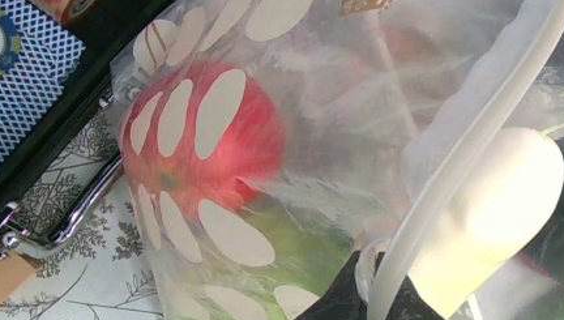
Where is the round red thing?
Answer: Inside the clear plastic bag
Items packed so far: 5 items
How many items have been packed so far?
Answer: 5 items have been packed so far.
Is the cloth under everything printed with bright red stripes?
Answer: No, it is pale with a dark, branching plant pattern.
So how far away from us is the zip-top bag at (256, 96) in this picture? [centimetres] Digits only.
Answer: 19.1
If I'm looking through this camera, how far away is the surface at (180, 38)? [centimetres] Digits only.
Answer: 26.8
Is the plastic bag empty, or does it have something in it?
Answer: It has something in it
